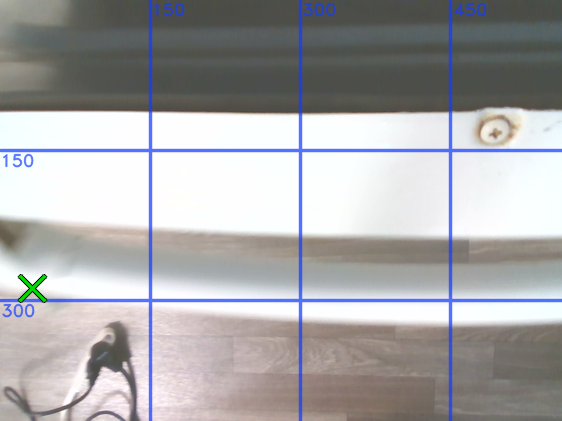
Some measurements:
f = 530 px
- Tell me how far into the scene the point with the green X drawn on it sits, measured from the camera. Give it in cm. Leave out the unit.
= 22.4
